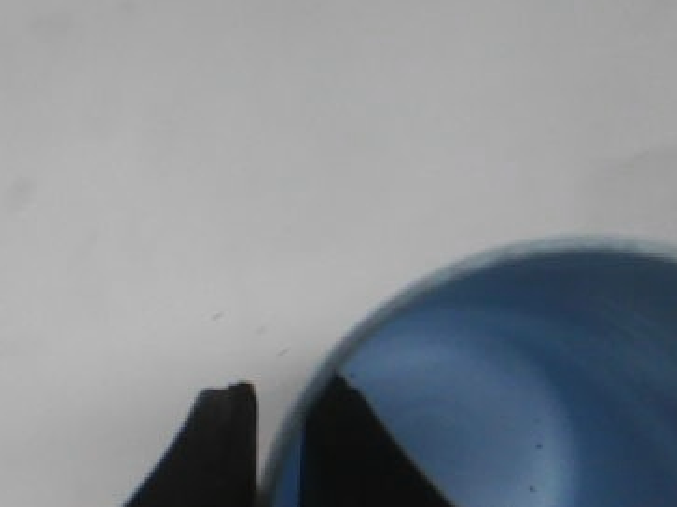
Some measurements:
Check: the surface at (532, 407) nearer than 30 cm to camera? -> yes
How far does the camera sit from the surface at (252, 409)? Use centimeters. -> 11.4 cm
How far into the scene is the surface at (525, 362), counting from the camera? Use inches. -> 7.1 in
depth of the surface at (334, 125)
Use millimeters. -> 277 mm
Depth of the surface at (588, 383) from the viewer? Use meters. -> 0.180 m
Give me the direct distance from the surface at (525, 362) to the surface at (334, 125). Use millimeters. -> 118 mm
